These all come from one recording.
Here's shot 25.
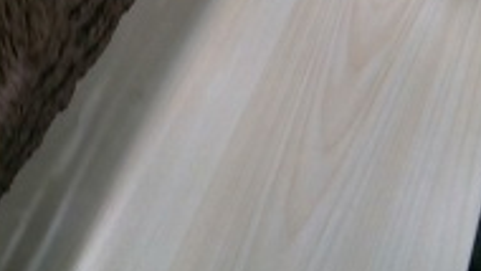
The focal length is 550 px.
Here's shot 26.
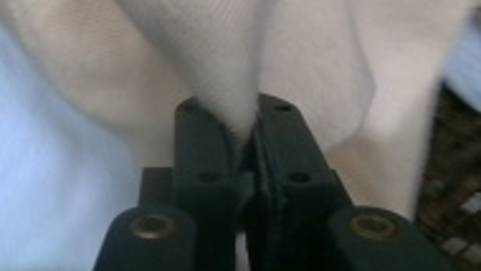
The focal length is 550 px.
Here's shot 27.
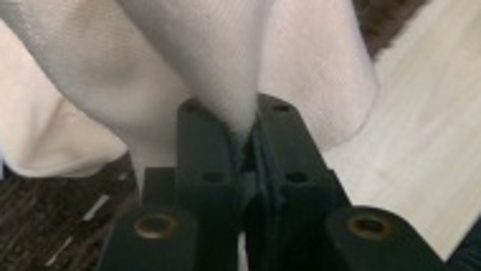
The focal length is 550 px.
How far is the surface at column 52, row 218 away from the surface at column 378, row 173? 186 millimeters
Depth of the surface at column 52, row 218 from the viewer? 258 millimeters
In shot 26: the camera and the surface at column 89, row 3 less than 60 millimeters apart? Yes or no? no
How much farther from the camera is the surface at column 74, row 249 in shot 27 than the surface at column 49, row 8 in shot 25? 129 millimeters
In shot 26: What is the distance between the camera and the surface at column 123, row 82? 112 millimeters
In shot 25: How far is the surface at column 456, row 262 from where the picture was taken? 232 millimeters
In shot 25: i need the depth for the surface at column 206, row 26 240 millimeters
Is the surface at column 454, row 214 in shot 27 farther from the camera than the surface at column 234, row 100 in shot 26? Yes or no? yes
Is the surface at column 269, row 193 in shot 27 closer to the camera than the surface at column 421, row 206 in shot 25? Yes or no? yes
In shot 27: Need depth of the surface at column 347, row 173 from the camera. 325 millimeters
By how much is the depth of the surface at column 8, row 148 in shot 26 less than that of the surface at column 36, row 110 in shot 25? 32 millimeters
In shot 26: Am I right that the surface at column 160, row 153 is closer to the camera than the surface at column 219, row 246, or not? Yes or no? no
